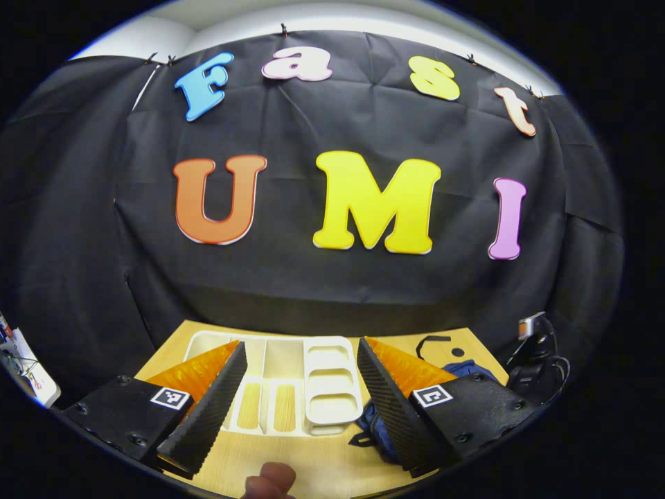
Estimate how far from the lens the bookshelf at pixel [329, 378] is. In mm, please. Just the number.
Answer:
328
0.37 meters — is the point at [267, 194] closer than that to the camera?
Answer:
no
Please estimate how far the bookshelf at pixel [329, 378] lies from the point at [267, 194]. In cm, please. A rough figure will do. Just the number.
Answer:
51
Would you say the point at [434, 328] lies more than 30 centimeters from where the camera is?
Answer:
yes
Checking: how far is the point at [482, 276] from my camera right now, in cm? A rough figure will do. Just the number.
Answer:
60
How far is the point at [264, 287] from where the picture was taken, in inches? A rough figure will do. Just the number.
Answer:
24
